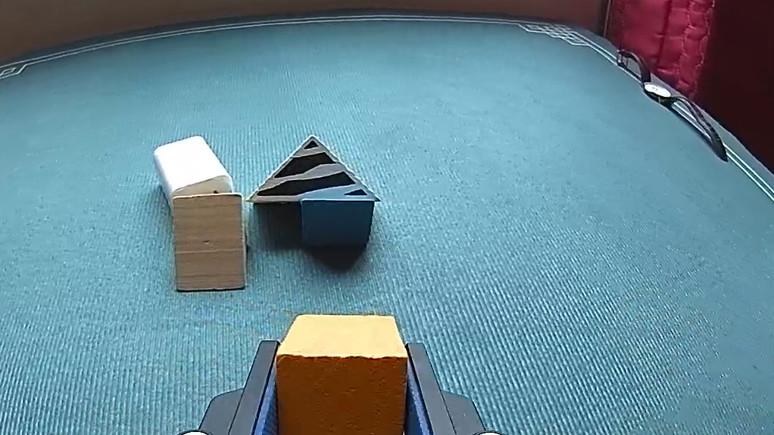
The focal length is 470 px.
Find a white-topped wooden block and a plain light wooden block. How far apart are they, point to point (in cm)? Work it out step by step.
White-topped wooden block: pixel (188, 166), depth ~ 21.0 cm
Plain light wooden block: pixel (209, 228), depth ~ 18.4 cm
Gap in the image plane ~ 3.4 cm
Depth gap = 21.0 - 18.4 = 2.6 cm
Straight-line distance = sqrt(gap in the image plane**2 + depth gap**2) = sqrt(3.4**2 + 2.6**2) = 4.3 cm
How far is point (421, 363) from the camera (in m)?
0.107
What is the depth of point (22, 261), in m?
0.190
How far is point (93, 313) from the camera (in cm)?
17.2
